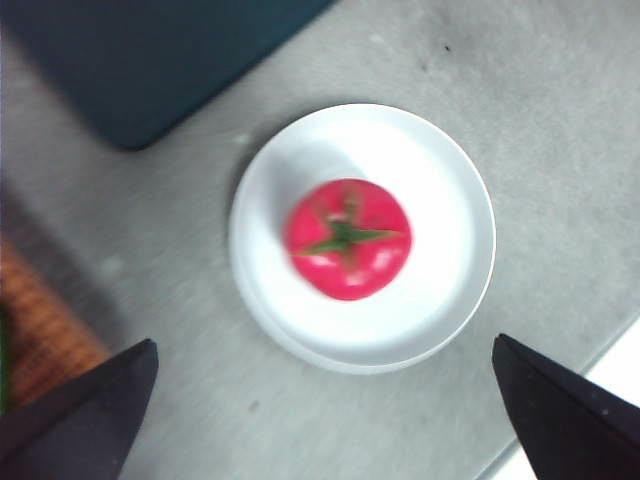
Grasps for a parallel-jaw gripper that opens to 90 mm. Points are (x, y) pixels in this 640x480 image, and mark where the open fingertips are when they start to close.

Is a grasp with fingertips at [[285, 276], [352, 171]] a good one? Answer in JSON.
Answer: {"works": true}

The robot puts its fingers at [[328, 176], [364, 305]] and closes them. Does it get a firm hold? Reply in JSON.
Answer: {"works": true}

